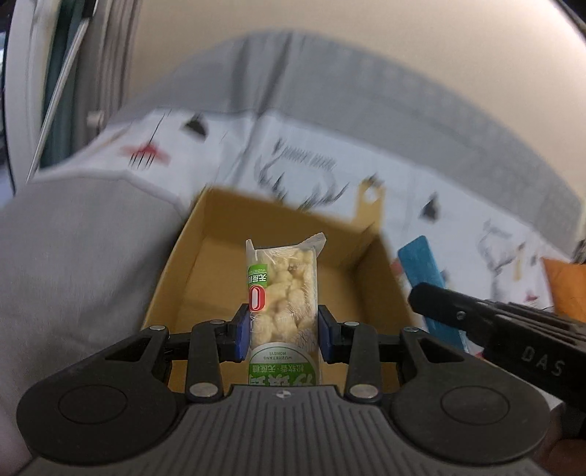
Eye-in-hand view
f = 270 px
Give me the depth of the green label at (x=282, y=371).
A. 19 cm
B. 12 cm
B
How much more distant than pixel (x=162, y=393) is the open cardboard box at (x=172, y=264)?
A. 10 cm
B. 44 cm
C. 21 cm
C
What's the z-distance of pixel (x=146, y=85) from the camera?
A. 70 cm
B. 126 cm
A
